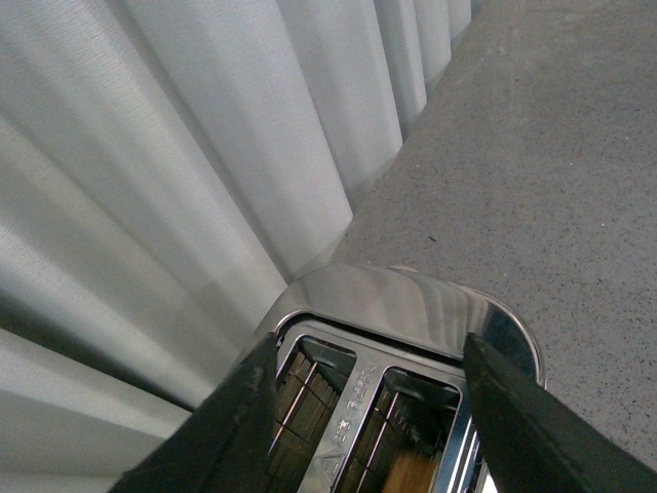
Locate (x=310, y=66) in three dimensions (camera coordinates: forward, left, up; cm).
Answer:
(44.1, 2.0, 20.0)

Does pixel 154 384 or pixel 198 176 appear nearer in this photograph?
pixel 198 176

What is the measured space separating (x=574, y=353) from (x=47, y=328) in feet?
1.340

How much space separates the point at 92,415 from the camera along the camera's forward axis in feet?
0.943

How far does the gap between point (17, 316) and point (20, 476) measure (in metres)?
0.100

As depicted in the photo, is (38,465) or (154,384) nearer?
(38,465)

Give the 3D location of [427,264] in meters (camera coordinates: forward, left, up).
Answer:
(0.458, -0.110, -0.015)

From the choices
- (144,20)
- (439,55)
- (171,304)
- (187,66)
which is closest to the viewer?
(144,20)

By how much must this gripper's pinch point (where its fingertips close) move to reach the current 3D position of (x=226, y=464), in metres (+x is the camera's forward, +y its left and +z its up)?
(-0.037, 0.024, -0.011)

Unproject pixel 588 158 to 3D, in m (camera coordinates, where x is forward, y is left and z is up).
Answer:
(0.472, -0.303, 0.108)

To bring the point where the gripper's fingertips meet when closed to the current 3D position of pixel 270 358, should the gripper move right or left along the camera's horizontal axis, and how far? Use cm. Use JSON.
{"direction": "left", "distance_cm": 2.0}

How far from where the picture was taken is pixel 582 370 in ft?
1.124

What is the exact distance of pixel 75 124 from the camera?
26.8 cm

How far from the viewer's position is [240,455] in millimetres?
70

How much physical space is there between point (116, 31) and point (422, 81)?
45.0 cm

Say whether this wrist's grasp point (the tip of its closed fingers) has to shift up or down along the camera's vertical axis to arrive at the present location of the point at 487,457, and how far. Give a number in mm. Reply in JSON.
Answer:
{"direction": "down", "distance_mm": 22}

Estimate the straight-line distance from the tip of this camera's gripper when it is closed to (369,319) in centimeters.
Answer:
12.7

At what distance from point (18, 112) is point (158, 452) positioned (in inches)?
10.93

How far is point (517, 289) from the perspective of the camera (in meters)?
0.405

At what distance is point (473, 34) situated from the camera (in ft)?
2.347

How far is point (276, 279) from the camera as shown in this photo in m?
0.434

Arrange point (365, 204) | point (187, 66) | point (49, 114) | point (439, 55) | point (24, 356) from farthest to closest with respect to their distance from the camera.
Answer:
1. point (439, 55)
2. point (365, 204)
3. point (187, 66)
4. point (49, 114)
5. point (24, 356)

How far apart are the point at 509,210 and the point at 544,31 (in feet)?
1.281

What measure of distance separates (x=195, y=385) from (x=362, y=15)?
40.3 cm

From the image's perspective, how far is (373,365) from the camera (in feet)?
0.688

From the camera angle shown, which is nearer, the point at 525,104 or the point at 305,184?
the point at 305,184

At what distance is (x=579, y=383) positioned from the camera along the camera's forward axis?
33.8cm
